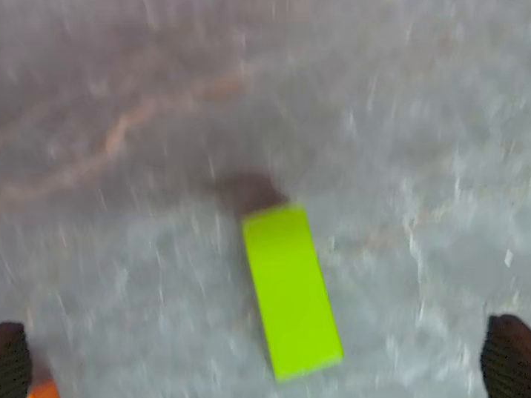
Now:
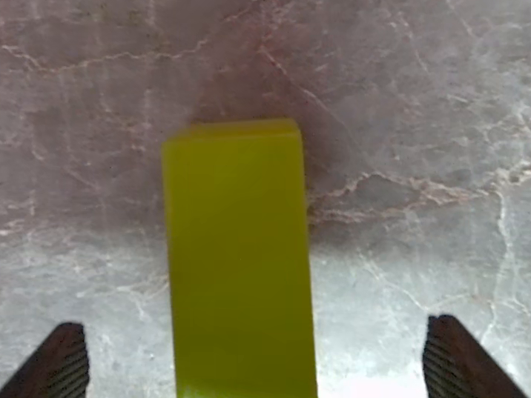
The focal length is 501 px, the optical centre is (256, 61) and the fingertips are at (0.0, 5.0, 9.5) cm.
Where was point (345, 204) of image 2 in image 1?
[331, 255]
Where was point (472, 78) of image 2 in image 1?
[377, 175]
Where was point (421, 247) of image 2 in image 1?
[375, 270]
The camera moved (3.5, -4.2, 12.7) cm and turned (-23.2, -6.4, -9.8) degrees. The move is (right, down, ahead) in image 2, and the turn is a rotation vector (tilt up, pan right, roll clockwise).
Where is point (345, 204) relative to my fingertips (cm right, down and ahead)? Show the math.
In image 1: (331, 255)
Lens distortion: small, but non-square pixels can throw off triangulation
Estimated depth ~ 13.2 cm
Right of the camera ~ 2.4 cm
Down from the camera ~ 3.6 cm
From the fingertips = (right, down, depth) - fingertips = (2.4, 3.6, 13.2) - (0.0, 5.0, 9.5) = (2.4, -1.4, 3.7) cm
Between the fingers? no
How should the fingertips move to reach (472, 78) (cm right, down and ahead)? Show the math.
In image 1: (377, 175)
Lens distortion: small, but non-square pixels can throw off triangulation
Estimated depth ~ 13.1 cm
Right of the camera = (x - centre x) * depth / focal length = (472 - 256) * 13.1 / 501 = 5.6 cm
Down from the camera = (y - centre y) * depth / focal length = (78 - 61) * 13.1 / 501 = 0.4 cm
From the fingertips = (right, down, depth) - fingertips = (5.6, 0.4, 13.1) - (0.0, 5.0, 9.5) = (5.6, -4.6, 3.6) cm
Between the fingers? no
